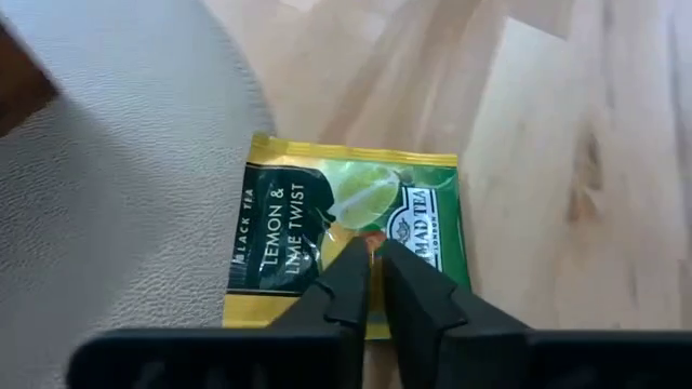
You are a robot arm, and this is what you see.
### Report the depth value at the yellow-green sachet located at 331,240.
From the lens, the yellow-green sachet located at 331,240 is about 9.9 centimeters away.

### Report the depth value at the point at 475,67.
Measured from the camera, the point at 475,67 is 14.2 centimeters away.

### Depth estimate for the point at 544,68, please.
In this image, the depth of the point at 544,68 is roughly 14.7 centimeters.

